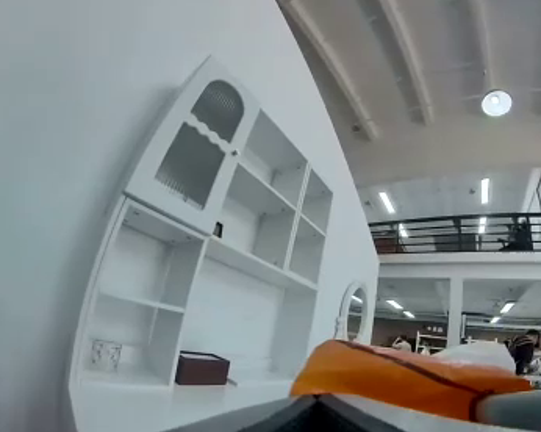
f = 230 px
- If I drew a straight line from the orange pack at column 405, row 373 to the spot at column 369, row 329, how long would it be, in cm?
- 253.0 cm.
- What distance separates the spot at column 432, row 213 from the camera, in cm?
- 459.2 cm.
